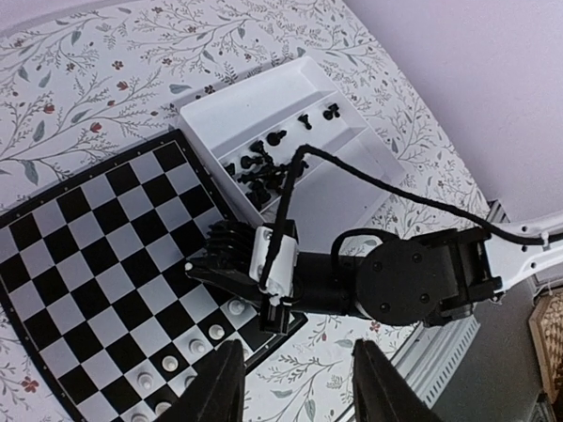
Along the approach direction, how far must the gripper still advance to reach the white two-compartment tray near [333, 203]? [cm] about 34.6 centimetres
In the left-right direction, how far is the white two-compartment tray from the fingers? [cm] right 4.8 centimetres
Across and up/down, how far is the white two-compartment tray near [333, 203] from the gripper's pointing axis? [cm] right 4.8 centimetres, down 12.6 centimetres
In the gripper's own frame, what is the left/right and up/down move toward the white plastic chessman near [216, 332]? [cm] left 8.5 centimetres, down 17.3 centimetres
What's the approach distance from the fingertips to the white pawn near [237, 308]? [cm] about 17.8 centimetres
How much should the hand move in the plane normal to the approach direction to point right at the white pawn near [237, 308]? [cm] left 6.7 centimetres, down 16.7 centimetres
